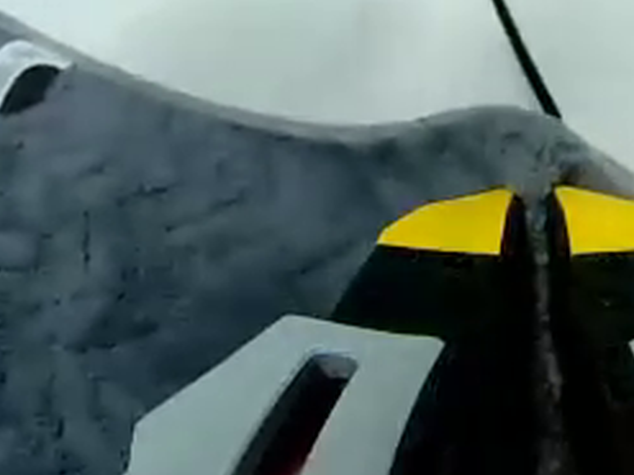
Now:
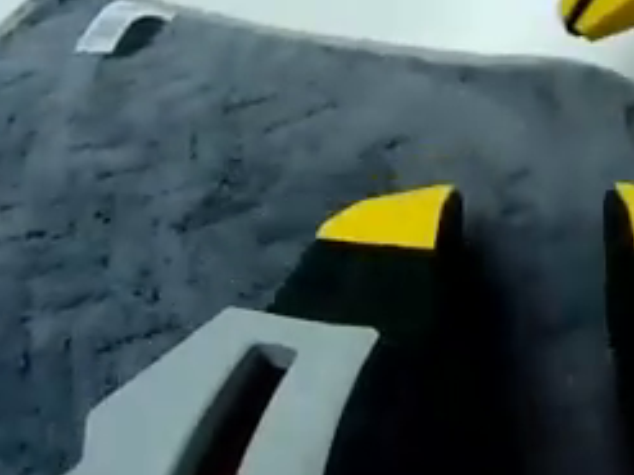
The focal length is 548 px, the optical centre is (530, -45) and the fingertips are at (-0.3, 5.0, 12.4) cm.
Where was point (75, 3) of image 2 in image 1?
out of view
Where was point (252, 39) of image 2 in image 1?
[151, 107]
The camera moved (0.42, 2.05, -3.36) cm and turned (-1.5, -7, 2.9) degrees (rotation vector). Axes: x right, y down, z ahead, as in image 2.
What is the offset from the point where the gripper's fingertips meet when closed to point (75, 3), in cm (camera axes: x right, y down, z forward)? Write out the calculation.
In image 1: out of view, so can't triangulate
Estimated depth ≈ 20.5 cm
Right of the camera ≈ -23.0 cm
Down from the camera ≈ 2.5 cm
Offset = (right, down, depth) - fingertips = (-23.0, 2.5, 20.5) - (-0.3, 5.0, 12.4) = (-22.7, -2.5, 8.1) cm
Between the fingers? no
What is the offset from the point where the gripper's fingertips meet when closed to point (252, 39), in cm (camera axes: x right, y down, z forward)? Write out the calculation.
In image 1: (151, 107)
Lens distortion: too large to triangulate
Estimated depth ≈ 20.5 cm
Right of the camera ≈ -11.5 cm
Down from the camera ≈ 3.5 cm
Offset = (right, down, depth) - fingertips = (-11.5, 3.5, 20.5) - (-0.3, 5.0, 12.4) = (-11.2, -1.5, 8.1) cm
Between the fingers? no
